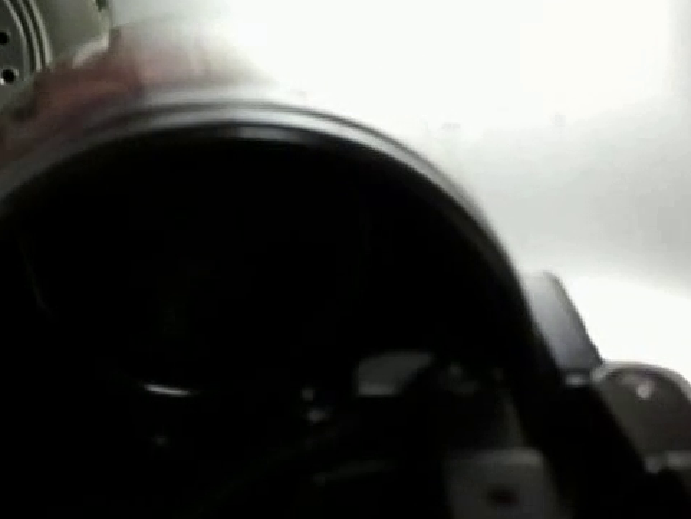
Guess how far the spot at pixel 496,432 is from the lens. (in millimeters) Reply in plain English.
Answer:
It's about 119 mm away.
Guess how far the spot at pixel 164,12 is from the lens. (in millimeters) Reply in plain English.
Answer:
Maybe 249 mm.
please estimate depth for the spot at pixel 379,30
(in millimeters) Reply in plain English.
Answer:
Depth: 255 mm.
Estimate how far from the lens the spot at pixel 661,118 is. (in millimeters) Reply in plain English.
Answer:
267 mm, roughly.
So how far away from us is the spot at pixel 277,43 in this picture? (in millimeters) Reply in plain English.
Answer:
Looks like 253 mm.
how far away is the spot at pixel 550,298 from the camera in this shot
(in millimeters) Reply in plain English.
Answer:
156 mm, roughly.
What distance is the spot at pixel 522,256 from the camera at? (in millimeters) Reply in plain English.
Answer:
About 269 mm.
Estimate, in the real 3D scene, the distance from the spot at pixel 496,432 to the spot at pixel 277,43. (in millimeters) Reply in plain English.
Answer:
About 155 mm apart.
